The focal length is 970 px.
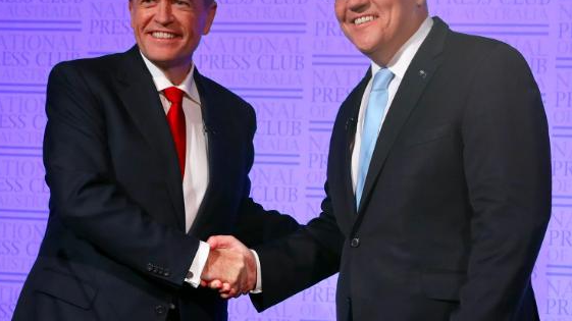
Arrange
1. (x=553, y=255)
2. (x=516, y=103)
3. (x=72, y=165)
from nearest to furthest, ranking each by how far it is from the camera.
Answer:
(x=516, y=103) < (x=72, y=165) < (x=553, y=255)

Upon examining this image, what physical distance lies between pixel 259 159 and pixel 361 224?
1.49 meters

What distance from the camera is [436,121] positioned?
2290 mm

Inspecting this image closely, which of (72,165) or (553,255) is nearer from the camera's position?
(72,165)

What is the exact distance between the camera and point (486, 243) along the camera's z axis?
2.16m

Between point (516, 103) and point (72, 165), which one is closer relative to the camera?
point (516, 103)

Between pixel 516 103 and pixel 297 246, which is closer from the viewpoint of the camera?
pixel 516 103

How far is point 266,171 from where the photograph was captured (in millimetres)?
3848

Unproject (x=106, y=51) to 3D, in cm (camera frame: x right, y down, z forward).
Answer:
(-74, -45, 398)

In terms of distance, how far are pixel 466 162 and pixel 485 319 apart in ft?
1.17

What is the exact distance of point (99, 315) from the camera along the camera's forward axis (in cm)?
259

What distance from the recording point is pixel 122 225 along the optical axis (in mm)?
2561

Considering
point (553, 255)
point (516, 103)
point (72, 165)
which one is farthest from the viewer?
point (553, 255)

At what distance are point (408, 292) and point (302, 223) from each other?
5.04ft

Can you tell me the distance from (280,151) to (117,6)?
0.91 metres

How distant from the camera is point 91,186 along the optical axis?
102 inches

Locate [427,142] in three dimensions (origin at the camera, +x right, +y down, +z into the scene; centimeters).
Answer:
(33, -4, 228)

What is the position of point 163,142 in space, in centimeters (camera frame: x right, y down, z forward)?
(-34, -5, 267)

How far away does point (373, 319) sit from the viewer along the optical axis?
2.35 meters

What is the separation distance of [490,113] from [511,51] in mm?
196

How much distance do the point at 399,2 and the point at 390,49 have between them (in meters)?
0.12

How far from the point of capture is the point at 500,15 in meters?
3.70

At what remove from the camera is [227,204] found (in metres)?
2.81
